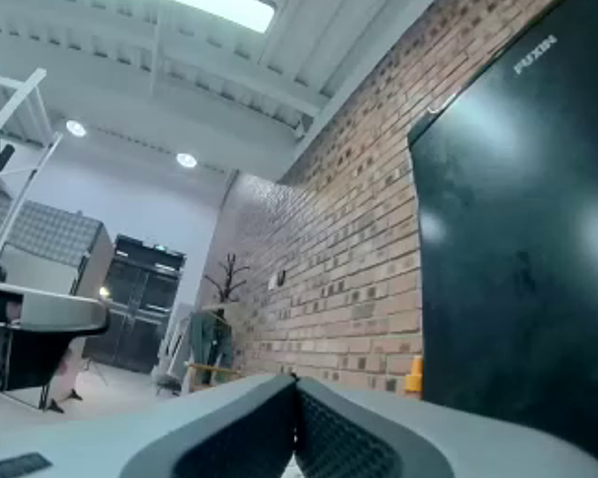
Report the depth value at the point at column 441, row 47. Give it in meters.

0.91 meters

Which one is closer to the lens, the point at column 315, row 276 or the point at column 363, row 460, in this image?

the point at column 363, row 460

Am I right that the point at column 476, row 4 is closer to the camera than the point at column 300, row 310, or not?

yes

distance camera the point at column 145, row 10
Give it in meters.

1.54 meters

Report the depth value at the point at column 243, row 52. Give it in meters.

1.85 meters

